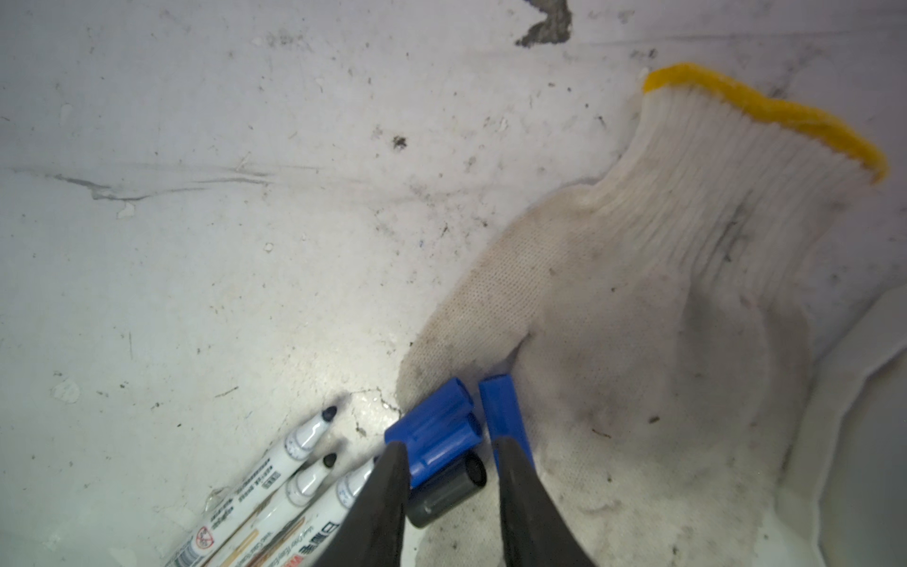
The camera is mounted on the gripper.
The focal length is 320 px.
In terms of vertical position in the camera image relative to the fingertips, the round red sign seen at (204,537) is further down.
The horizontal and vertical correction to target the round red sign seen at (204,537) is 0.10 m left and 0.07 m down.
